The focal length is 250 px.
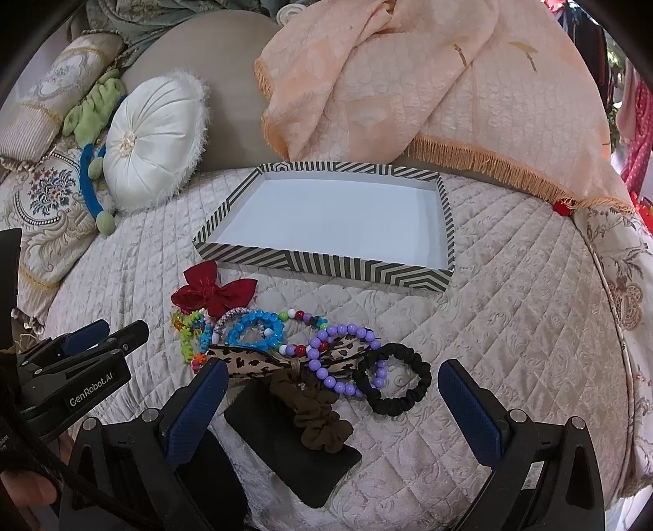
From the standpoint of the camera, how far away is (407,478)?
15.2cm

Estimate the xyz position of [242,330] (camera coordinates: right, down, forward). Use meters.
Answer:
(-0.088, 0.041, 0.245)

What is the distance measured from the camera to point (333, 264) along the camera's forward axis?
266 millimetres

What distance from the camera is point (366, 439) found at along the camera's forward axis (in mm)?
176

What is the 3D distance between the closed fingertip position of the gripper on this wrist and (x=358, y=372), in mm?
80

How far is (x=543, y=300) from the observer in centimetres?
23.2

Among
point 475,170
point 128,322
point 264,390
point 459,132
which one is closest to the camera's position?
point 264,390

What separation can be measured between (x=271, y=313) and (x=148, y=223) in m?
0.418

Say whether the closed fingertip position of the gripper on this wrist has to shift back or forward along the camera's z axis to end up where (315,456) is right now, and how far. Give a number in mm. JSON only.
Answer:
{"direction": "forward", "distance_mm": 20}

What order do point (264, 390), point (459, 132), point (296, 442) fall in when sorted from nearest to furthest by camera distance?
point (296, 442)
point (264, 390)
point (459, 132)

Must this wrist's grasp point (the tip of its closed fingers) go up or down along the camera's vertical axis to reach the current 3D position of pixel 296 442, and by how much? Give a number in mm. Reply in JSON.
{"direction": "down", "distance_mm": 73}

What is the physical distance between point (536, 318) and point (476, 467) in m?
0.182

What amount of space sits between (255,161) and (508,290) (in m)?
0.604

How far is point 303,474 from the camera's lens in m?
0.142

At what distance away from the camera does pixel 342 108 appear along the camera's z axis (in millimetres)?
395

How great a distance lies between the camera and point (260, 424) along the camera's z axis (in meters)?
0.166

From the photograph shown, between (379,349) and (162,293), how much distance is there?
0.299 metres

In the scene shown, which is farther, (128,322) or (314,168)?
(314,168)

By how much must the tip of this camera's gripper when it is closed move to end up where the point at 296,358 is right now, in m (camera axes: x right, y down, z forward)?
(-0.028, 0.021, 0.078)

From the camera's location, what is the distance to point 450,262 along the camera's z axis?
9.70 inches

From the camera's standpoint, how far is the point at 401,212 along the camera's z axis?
1.145 ft

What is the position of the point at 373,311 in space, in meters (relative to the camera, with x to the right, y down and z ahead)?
(0.046, 0.023, 0.255)

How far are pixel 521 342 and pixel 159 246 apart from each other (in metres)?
0.556

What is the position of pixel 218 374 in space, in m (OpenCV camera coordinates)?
(-0.048, 0.037, 0.099)

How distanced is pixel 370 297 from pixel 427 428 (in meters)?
0.144

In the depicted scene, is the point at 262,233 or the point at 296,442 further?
the point at 262,233
